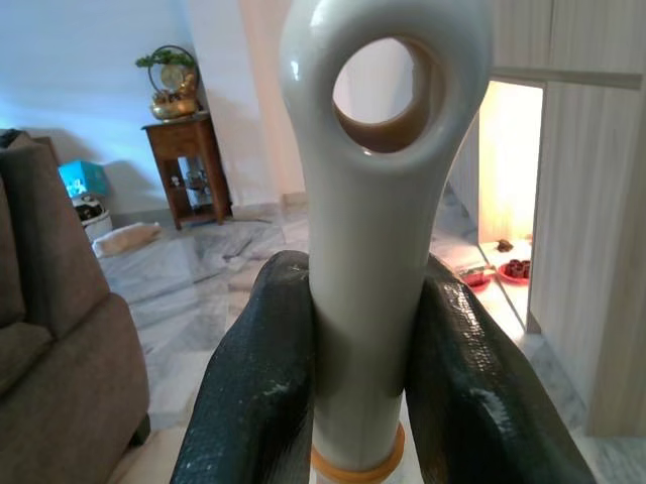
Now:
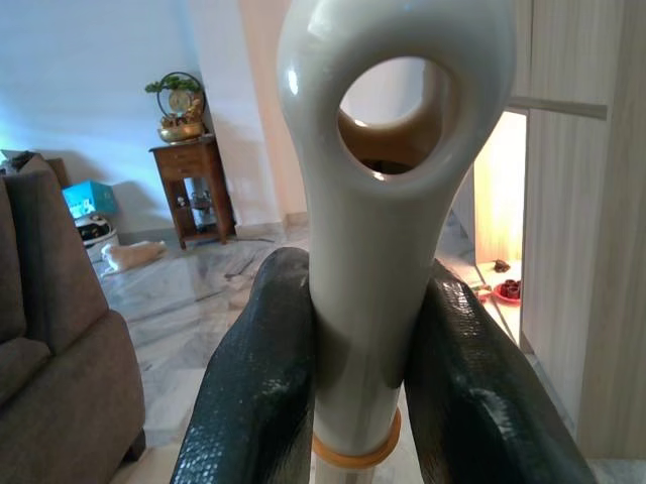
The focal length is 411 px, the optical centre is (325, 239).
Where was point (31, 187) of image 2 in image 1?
[25, 163]
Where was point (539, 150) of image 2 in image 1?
[556, 125]
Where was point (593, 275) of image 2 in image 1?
[615, 254]
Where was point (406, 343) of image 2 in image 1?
on the gripper
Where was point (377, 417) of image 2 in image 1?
on the gripper
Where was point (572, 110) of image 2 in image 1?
[598, 81]
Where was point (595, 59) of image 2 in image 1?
[628, 24]
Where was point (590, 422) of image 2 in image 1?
[605, 402]
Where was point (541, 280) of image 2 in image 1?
[554, 259]
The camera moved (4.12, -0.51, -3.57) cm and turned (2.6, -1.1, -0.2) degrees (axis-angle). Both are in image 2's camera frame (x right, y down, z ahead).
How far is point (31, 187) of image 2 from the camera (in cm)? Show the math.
In image 1: (25, 163)
Lens distortion: small
Without the rotation = (25, 163) rotated by (-2.6, 1.1, 0.2) degrees = (39, 182)
Shift in x = 39 − 31 = 8 px, too small to triangulate
Depth ≈ 83.5 cm
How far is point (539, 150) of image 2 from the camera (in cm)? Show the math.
In image 1: (556, 125)
Lens distortion: small
Without the rotation = (556, 125) rotated by (-2.6, 1.1, 0.2) degrees = (564, 145)
Shift in x = 564 − 539 = 25 px
Pixels from centre = 564 − 325 = 239 px
Depth = (focal length × move right − pixels from centre × move ahead) ÷ shift = (411 × 4.12 − 239 × (-3.57)) ÷ 25 = (1693.32 − (-853.23)) ÷ 25 = 2546.55 ÷ 25 = 101.9 cm
